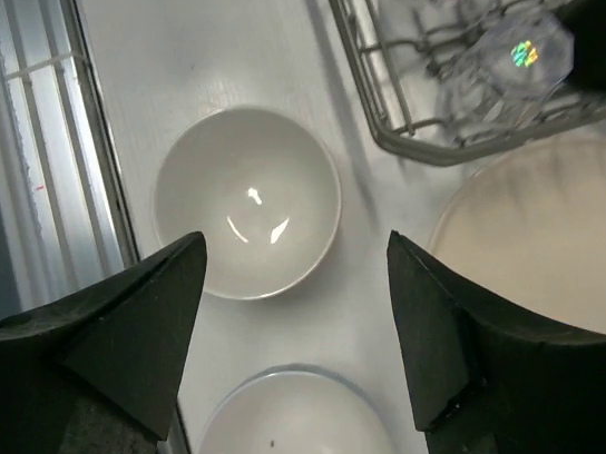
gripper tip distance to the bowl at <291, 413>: 20 centimeters.
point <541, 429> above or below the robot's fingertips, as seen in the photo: Below.
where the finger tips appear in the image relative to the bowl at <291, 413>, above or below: Above.
